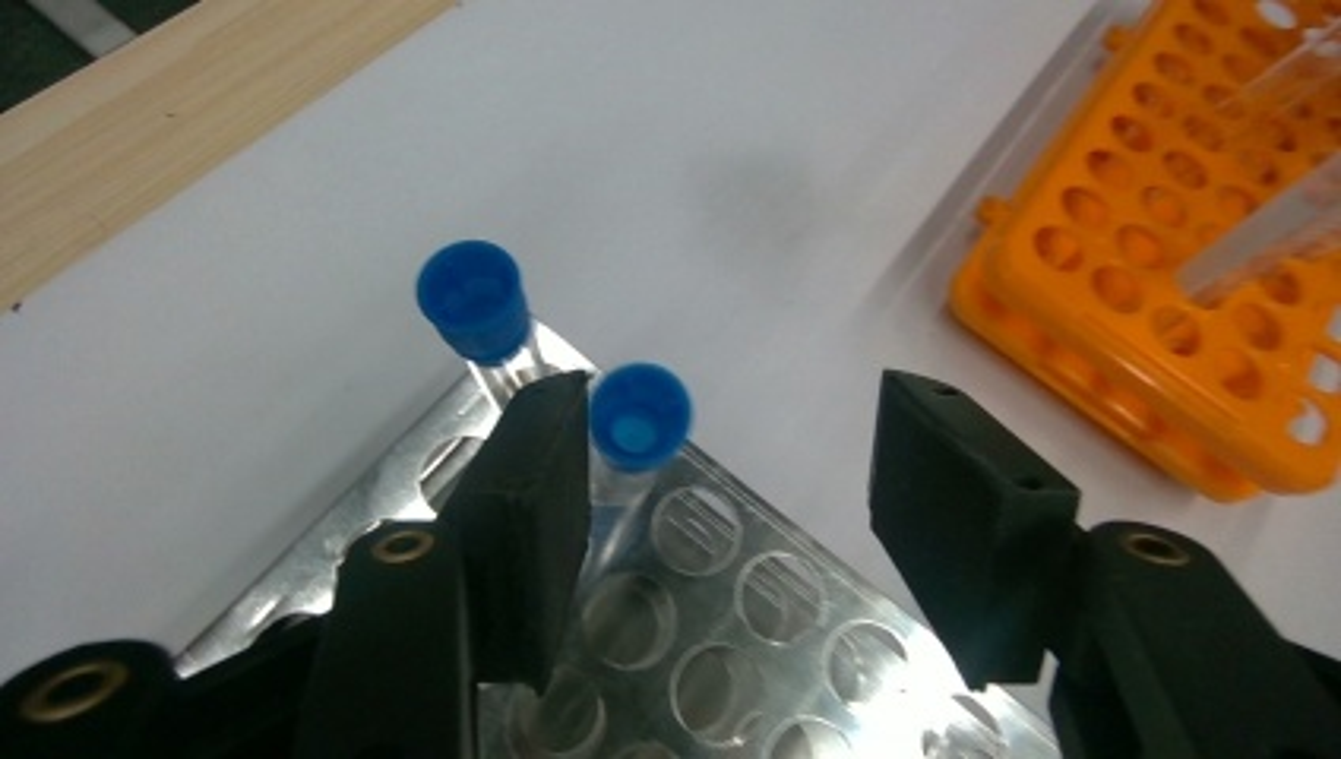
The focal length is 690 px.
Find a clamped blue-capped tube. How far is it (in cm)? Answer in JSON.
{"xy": [472, 295], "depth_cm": 10.7}
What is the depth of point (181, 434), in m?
0.217
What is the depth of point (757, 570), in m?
0.150
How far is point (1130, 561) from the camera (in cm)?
6.5
